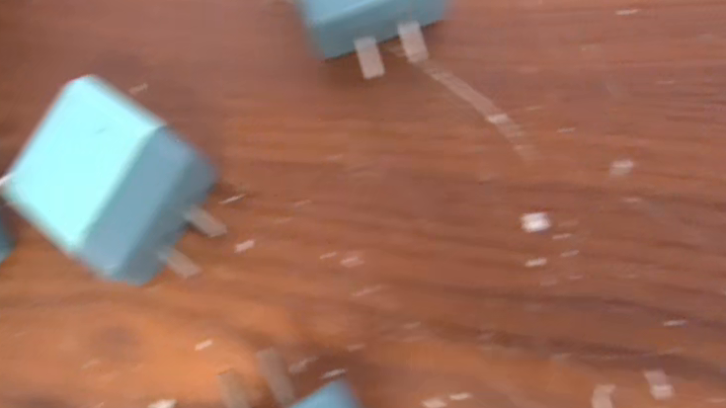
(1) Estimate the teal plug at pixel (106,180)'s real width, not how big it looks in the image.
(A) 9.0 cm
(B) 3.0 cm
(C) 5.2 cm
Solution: (C)
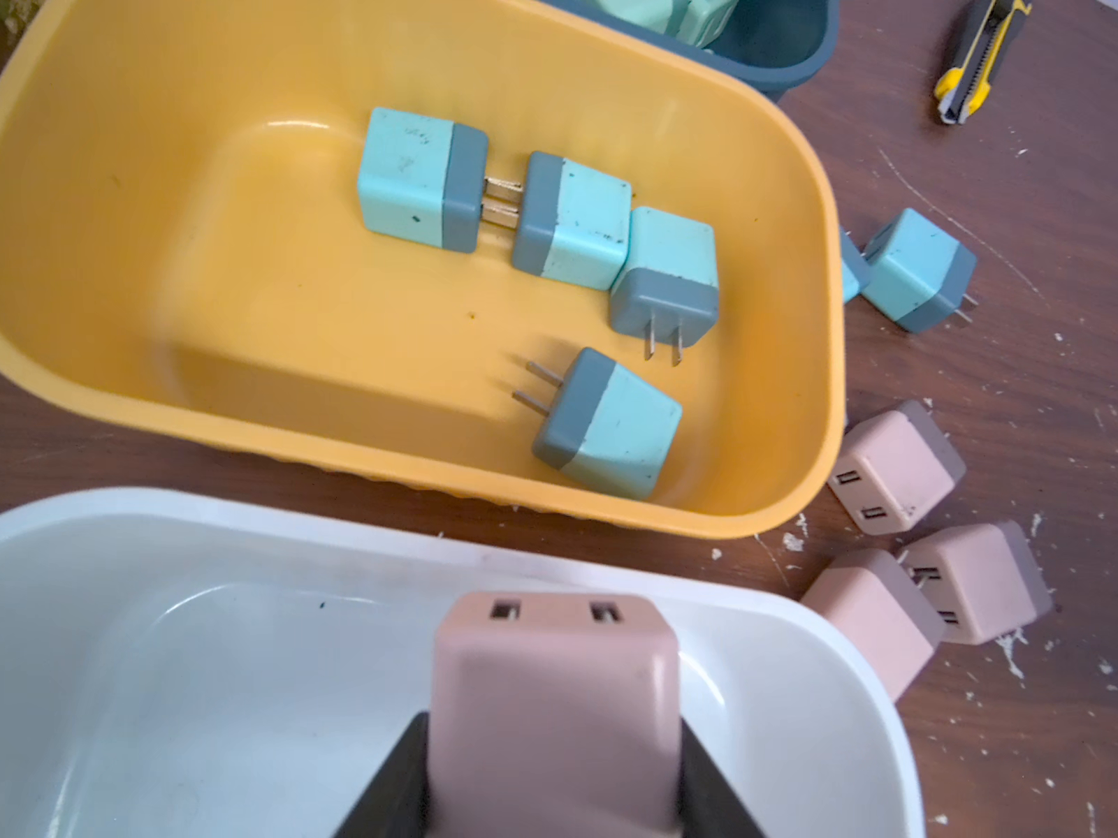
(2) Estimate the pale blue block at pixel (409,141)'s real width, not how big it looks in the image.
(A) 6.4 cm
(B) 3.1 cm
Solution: (B)
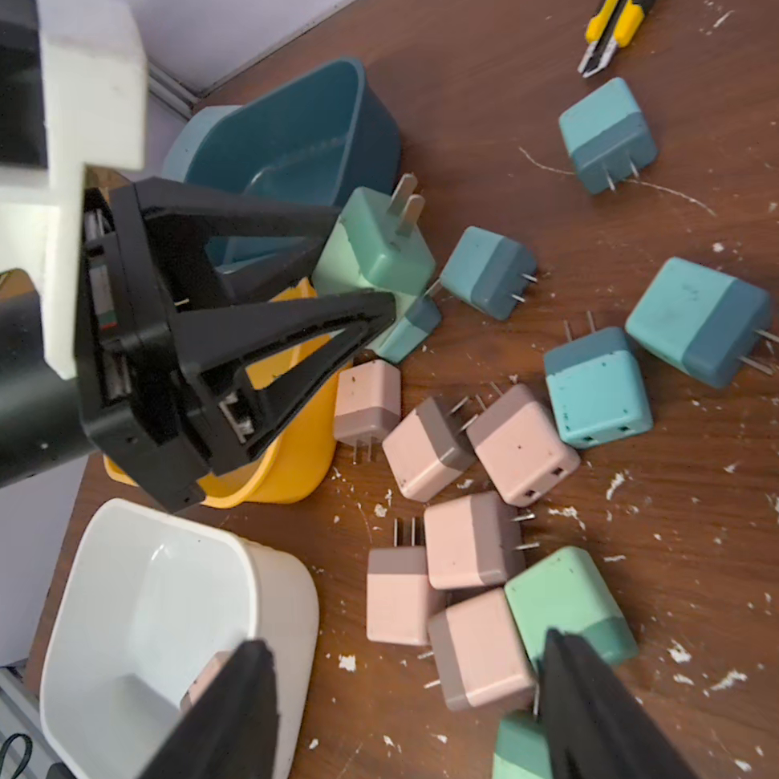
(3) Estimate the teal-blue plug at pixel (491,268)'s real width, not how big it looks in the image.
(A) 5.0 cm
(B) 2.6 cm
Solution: (A)
